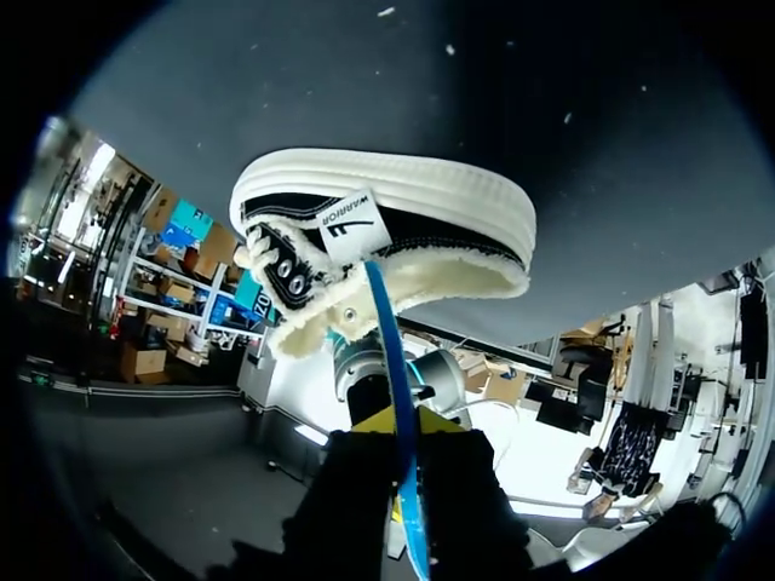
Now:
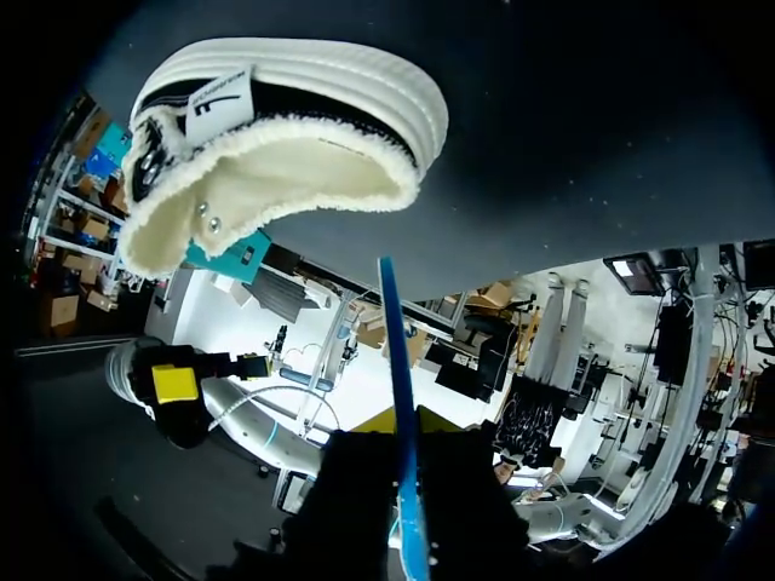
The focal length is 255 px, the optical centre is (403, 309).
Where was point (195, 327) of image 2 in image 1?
[292, 382]
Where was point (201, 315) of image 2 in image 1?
[297, 371]
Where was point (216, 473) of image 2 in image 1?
hidden
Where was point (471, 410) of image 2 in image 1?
[573, 445]
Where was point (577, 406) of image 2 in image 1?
[675, 424]
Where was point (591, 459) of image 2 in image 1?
[689, 479]
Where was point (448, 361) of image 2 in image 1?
[548, 397]
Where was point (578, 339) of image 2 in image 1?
[671, 352]
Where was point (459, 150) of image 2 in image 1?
[547, 235]
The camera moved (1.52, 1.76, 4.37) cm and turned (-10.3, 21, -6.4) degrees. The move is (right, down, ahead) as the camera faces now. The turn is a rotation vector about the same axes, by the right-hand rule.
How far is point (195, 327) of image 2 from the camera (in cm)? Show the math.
Match in image 1: (292, 382)
Lens distortion: too large to triangulate
Depth: about 302.7 cm
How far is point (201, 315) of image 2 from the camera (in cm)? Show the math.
Match in image 1: (297, 371)
Lens distortion: too large to triangulate
Depth: about 304.6 cm
